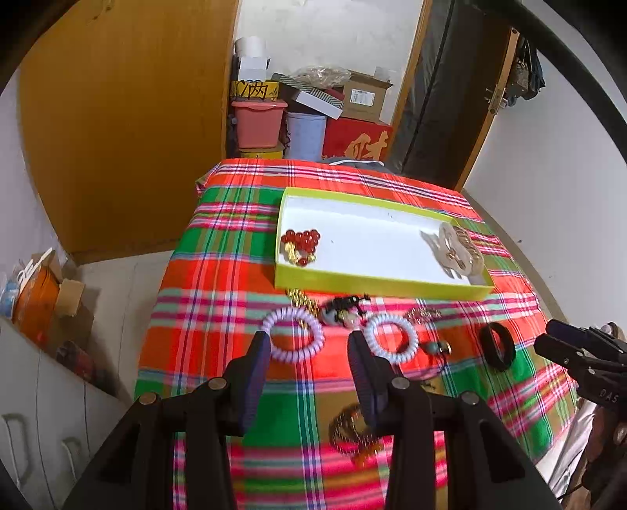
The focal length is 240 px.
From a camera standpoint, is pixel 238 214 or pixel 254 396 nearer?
pixel 254 396

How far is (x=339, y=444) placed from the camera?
148 millimetres

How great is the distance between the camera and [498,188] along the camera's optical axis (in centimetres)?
141.8

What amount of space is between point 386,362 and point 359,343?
0.02 meters

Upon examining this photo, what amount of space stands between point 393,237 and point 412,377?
0.20 m

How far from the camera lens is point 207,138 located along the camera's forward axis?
60.0 cm

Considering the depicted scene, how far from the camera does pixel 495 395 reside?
181mm

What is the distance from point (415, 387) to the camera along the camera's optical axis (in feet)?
0.24

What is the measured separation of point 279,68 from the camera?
0.72 metres

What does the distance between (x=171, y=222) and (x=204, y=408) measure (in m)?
0.90

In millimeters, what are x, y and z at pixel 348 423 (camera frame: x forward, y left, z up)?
(160, -29, -116)

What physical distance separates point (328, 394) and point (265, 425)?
0.184 feet

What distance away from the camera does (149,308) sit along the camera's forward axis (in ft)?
2.29

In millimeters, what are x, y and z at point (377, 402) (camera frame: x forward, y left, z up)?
(71, -22, -43)

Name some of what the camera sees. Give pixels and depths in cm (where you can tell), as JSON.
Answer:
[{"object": "lime-green tray", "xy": [376, 285], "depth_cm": 23.2}, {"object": "black charm", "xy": [345, 308], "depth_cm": 21.9}, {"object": "purple coil tie", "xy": [292, 334]}, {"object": "black bangle", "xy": [498, 347]}, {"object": "gold chain", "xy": [302, 300]}, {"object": "white coil tie", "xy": [392, 337]}]

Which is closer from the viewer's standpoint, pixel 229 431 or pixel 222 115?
pixel 229 431

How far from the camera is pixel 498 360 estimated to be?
0.659ft

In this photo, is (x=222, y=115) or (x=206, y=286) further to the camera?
(x=222, y=115)
